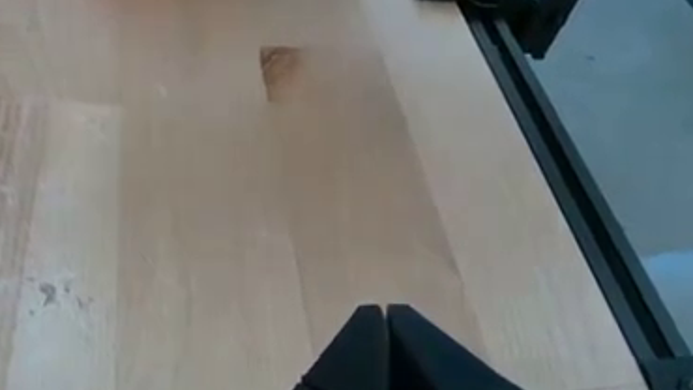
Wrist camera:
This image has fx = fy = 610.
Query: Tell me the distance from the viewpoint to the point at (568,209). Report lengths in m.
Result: Depth: 0.205 m.
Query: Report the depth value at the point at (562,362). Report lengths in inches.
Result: 6.5 in, roughly.
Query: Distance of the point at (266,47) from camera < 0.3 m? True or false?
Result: True
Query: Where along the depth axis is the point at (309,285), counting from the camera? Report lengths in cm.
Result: 16.3 cm or so.
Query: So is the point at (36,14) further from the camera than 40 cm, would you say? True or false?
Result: False
